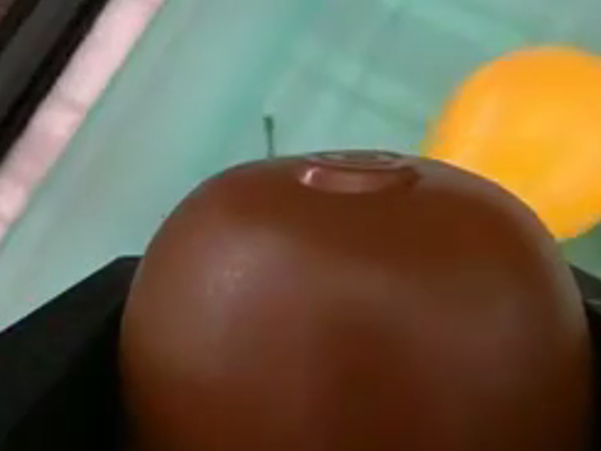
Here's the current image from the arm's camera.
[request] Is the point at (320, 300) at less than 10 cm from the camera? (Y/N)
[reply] Y.
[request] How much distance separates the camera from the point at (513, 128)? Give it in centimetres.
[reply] 16.7
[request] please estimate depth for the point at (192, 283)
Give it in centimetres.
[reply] 7.5
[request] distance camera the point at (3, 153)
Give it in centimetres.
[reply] 21.9
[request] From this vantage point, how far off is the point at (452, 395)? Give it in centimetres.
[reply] 7.0
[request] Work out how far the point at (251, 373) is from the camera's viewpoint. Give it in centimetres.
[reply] 7.1
